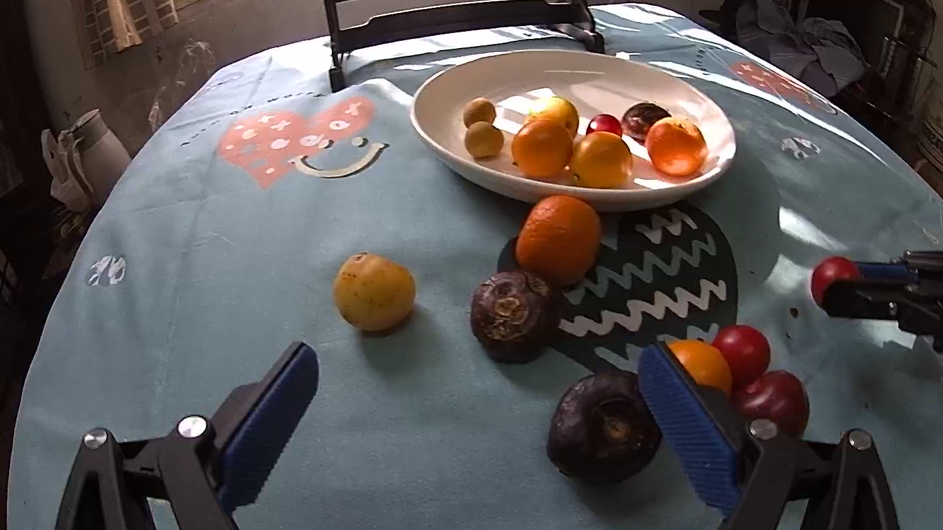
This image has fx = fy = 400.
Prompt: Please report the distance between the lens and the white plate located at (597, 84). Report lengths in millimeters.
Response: 379

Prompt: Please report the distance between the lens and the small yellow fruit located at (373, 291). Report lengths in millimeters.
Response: 175

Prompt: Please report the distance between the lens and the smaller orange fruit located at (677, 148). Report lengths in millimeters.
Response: 241

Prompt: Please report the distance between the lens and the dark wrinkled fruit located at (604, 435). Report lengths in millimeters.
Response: 126

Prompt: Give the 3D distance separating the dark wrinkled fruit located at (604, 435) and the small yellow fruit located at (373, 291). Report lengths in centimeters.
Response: 11.5

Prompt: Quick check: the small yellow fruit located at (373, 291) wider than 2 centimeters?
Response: yes

